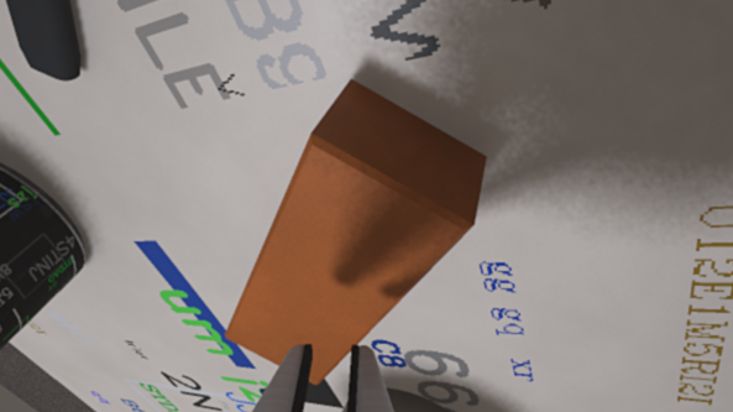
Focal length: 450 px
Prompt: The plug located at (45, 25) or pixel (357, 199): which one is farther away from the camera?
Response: The plug located at (45, 25).

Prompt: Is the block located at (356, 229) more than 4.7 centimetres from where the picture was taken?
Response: Yes.

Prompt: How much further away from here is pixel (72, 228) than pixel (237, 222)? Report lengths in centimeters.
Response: About 3 centimetres.

